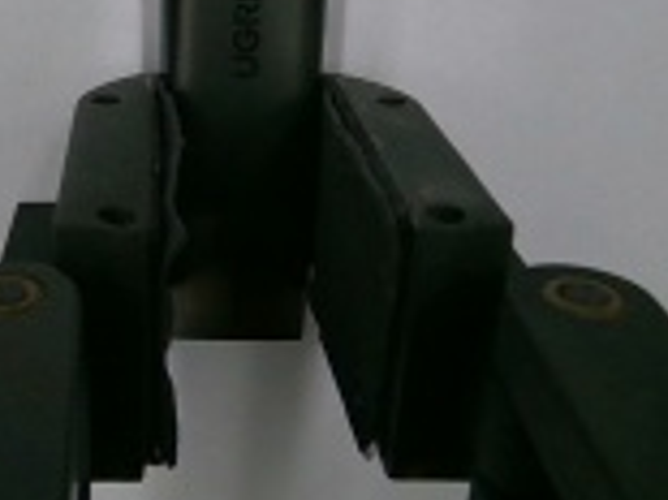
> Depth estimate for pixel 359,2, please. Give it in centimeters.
10.7 cm
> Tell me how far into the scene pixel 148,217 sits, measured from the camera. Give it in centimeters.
7.4 cm
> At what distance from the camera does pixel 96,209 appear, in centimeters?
7.4 cm
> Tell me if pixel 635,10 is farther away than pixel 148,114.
Yes
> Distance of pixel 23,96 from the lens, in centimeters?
10.2 cm
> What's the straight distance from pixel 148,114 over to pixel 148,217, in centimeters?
1.7 cm
